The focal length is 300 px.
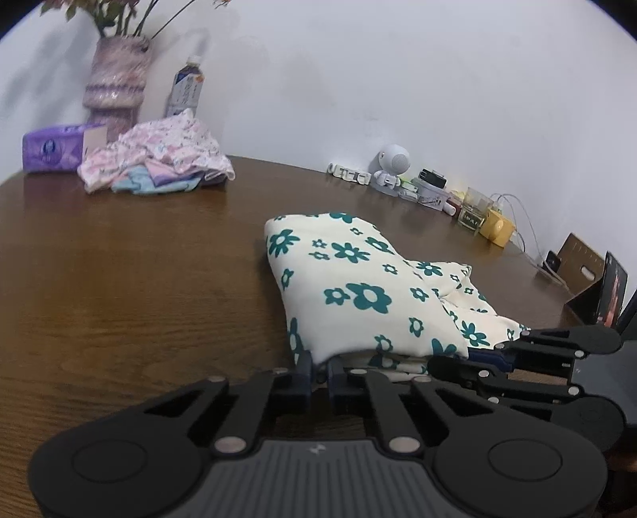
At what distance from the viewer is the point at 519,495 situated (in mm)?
36

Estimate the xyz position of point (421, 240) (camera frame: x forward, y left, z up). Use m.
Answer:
(0.493, -0.180, 0.082)

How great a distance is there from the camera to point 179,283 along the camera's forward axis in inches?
8.33

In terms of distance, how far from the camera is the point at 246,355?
17.8 cm

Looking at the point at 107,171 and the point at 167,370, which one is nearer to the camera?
the point at 167,370

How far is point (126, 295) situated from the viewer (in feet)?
0.59

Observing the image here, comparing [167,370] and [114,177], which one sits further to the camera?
[114,177]

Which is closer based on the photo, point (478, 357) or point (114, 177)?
point (478, 357)

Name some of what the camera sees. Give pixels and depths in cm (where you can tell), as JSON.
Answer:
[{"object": "vase", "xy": [116, 76], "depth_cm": 33.2}, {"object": "purple tissue box", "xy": [52, 148]}, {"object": "bottle", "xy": [185, 90], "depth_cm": 44.0}, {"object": "cardboard box", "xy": [579, 259]}, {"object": "brown wooden table", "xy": [120, 279], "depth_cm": 19.1}]

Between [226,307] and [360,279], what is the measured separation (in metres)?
0.10

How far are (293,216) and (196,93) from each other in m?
0.44

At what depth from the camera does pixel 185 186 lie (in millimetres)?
352

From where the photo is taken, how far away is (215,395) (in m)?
0.08

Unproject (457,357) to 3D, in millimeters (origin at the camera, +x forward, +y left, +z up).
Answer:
(183, -95, -48)

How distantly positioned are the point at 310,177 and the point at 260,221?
0.31 meters

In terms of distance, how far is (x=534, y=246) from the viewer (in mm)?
1133

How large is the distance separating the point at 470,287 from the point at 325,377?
278mm

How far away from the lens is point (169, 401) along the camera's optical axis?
0.242 feet
